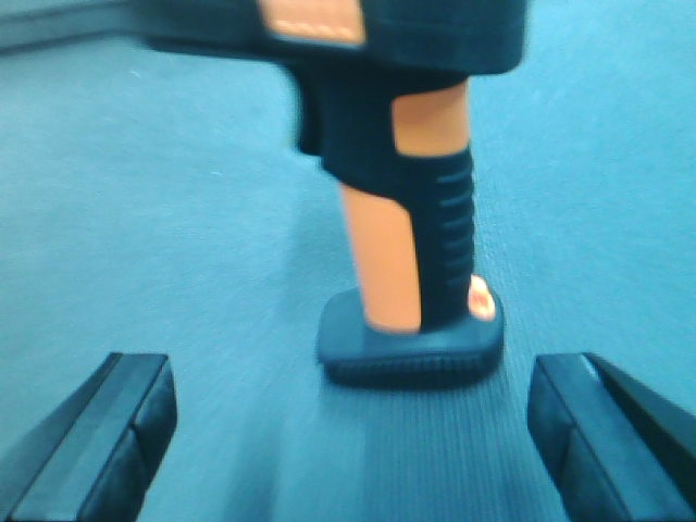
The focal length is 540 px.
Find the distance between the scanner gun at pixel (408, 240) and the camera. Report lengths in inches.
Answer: Estimated at 7.3in.
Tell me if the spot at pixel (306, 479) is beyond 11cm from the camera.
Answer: yep
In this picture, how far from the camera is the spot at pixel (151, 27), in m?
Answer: Around 0.109m.
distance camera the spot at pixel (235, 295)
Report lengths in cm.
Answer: Maybe 29.1cm.
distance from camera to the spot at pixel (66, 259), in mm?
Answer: The camera is 336mm from the spot at pixel (66, 259).
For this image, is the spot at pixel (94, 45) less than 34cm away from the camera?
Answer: nope
